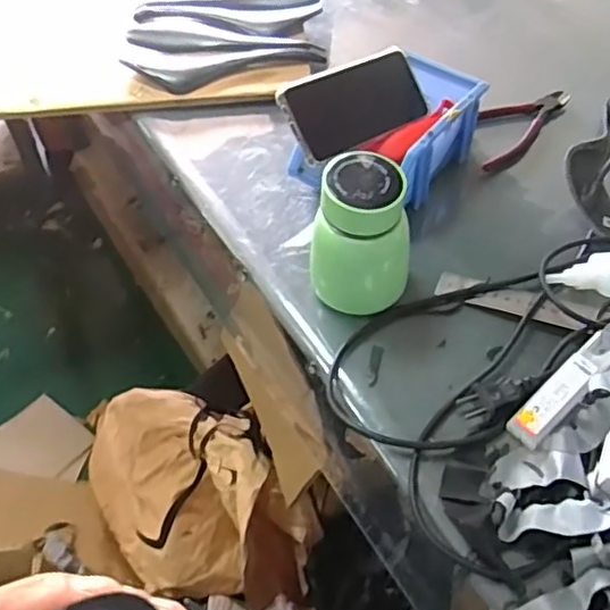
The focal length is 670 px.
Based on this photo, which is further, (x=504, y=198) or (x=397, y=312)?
(x=504, y=198)

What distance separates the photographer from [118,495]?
123.7cm

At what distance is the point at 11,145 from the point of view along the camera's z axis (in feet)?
6.033

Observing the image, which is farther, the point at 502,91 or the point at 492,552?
the point at 502,91

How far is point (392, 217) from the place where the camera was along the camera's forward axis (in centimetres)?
50.0

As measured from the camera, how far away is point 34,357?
1.577 meters

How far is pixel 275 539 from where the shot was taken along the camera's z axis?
1113 millimetres

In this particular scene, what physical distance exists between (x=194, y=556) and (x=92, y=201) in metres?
0.993

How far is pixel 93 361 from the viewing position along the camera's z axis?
1.586 m

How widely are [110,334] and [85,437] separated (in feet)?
0.969

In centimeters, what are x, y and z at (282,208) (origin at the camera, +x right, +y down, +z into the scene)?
(-2.2, -9.4, 64.8)

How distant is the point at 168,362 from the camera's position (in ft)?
5.191

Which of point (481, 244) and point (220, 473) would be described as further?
point (220, 473)

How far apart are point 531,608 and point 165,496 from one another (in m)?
0.825

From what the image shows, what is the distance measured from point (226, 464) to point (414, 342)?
20.64 inches

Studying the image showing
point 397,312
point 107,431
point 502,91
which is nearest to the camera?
point 397,312

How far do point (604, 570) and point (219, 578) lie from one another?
0.851 meters

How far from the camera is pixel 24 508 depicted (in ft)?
4.407

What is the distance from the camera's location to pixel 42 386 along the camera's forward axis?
1.531m

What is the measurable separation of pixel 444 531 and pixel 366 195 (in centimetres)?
23.9

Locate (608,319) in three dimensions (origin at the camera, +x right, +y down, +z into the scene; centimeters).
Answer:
(24.6, 1.2, 52.8)

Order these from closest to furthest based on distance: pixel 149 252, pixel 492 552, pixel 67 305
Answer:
pixel 492 552 → pixel 149 252 → pixel 67 305

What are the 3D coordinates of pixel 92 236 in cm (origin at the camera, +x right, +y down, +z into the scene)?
(-56.9, -18.5, 182.8)
